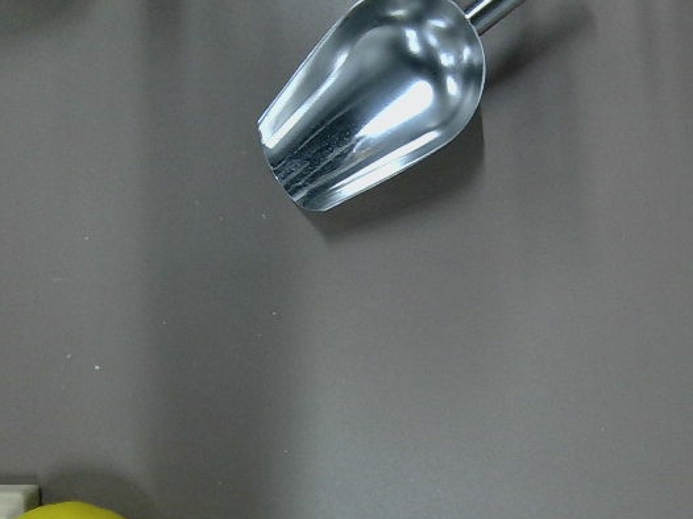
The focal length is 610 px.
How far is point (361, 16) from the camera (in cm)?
34.8
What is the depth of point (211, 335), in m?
0.386
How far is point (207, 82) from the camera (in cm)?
38.9
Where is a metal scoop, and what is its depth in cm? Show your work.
Position in the image: (386, 88)
Endpoints: (347, 13), (463, 128)
Size in pixels = √((463 − 347)² + (128 − 13)²) = 163 px
True size ≈ 9.4 cm
Distance = focal length × true size ÷ size in pixels = 610 × 9.4 ÷ 163 = 35.2 cm
